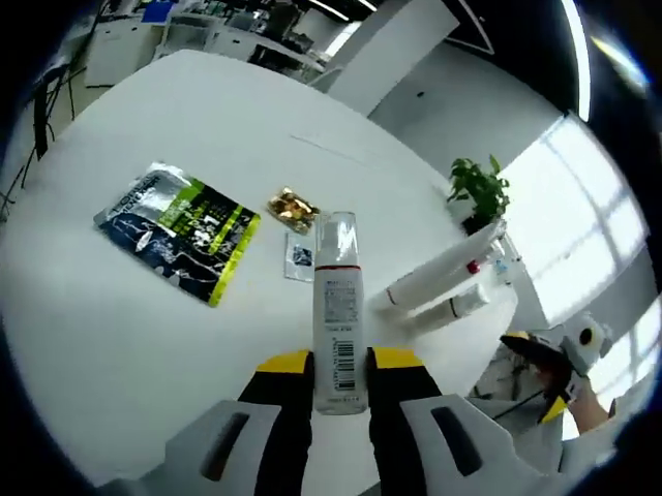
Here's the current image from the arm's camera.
From the viewpoint of this photo, pixel 344,146 is 54.2cm away.
From the lens, pixel 356,69 is about 200.6cm away.
The distance from the camera to pixel 278,151 comes out to 34.6cm.
Pixel 504,369 lies at roughly 138.4cm from the camera.
Of pixel 498,227 and pixel 458,172, nearest the camera position is pixel 498,227.
The segment joining pixel 458,172 and pixel 278,151 has a length of 91.0cm.
Measured in 3D, the distance from pixel 344,146 to pixel 504,369 is 231.9cm.
The camera is separated from pixel 239,300 by 18.0cm.
